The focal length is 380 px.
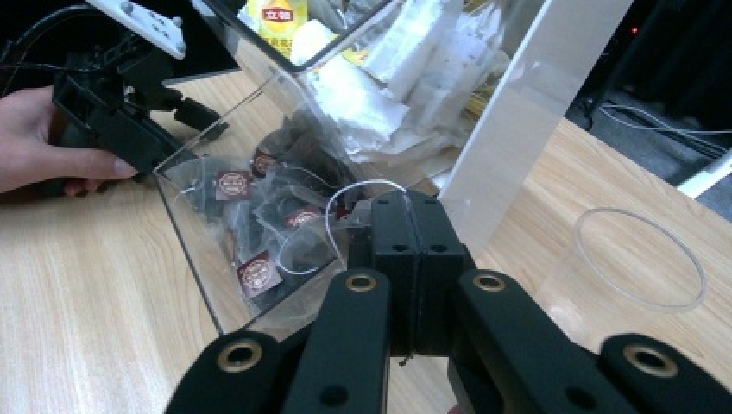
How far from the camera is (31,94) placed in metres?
0.27

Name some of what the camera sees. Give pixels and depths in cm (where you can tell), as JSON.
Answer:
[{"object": "dark tea bag", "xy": [302, 249], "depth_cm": 18.7}, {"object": "white string", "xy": [363, 183]}, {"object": "clear plastic cup", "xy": [637, 259]}]

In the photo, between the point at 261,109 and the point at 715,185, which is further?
the point at 715,185

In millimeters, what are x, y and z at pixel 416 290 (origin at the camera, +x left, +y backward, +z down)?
(-11, -83, 19)

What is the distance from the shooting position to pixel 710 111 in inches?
63.80

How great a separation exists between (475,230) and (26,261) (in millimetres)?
313

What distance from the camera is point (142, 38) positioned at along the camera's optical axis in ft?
0.84

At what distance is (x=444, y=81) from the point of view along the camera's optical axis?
0.14m

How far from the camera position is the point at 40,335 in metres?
0.23

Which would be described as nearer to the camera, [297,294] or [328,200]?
[297,294]

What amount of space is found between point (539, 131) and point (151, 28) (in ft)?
0.82

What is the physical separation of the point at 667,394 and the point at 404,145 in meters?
0.11

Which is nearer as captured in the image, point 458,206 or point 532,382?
point 532,382

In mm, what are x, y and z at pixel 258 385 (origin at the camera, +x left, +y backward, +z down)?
(15, -51, 25)

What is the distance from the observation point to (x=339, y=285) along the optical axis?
0.07 m

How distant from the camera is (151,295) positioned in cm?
25.6

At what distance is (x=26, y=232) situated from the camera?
279 mm

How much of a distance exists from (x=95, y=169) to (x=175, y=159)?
0.09 meters
